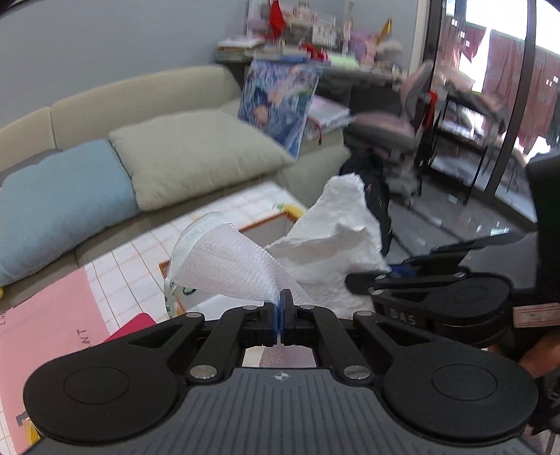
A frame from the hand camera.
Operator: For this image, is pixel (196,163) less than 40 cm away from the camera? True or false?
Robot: false
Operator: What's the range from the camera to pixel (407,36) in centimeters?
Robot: approximately 139.0 cm
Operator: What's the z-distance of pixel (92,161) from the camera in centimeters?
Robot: approximately 51.8 cm
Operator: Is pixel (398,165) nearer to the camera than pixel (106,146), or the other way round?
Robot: pixel (106,146)
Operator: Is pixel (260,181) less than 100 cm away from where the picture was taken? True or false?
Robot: true
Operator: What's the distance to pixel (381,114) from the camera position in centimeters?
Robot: approximately 148.2 cm
